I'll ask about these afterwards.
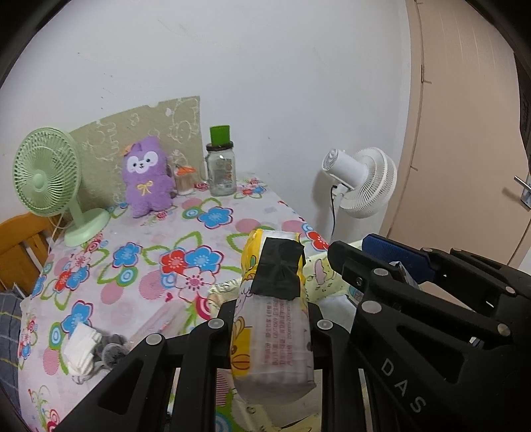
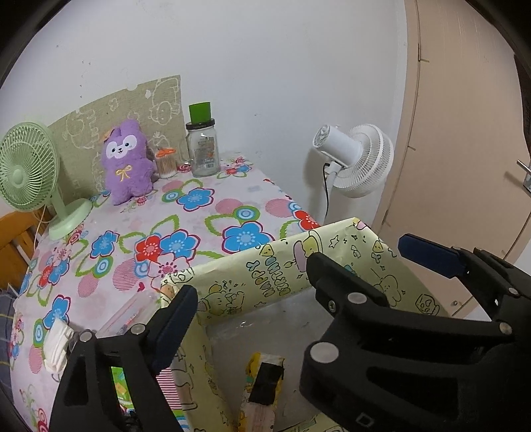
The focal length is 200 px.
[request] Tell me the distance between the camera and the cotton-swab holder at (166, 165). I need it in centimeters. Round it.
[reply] Looks like 47 cm.
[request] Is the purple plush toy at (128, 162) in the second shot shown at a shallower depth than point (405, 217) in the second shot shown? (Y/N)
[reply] Y.
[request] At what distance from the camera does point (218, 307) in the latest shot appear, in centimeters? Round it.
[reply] 18 cm or so.
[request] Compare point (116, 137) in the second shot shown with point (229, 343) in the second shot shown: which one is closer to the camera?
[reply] Point (229, 343) in the second shot shown sits closer.
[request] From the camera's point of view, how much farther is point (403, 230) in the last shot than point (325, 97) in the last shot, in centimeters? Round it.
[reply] Point (403, 230) in the last shot sits 40 cm further back.
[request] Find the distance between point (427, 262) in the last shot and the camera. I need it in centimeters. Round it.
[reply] 11 cm.
